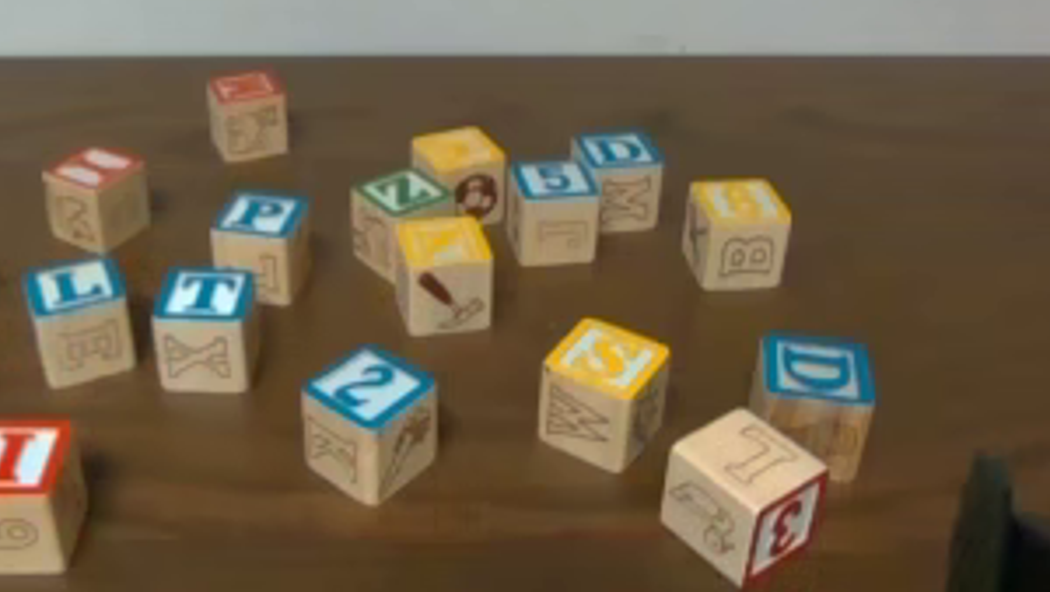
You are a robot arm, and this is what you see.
### If the photo is trimmed a little at a time from the bottom, which of the yellow-faced cube at pixel 600,415 or the yellow cube at pixel 442,267 gets cut off first?
The yellow-faced cube.

### If the items were numbered upward starting from the bottom of the picture, which of the yellow-faced cube at pixel 600,415 or the yellow cube at pixel 442,267 gets the smaller number?
The yellow-faced cube.

### After a left-right flip of the image, is the yellow-faced cube at pixel 600,415 to the right or left of the yellow cube at pixel 442,267?
Left.

### If a scanner read the photo column by column starting from the left, which would it reach first: the yellow-faced cube at pixel 600,415 or the yellow cube at pixel 442,267?
The yellow cube.

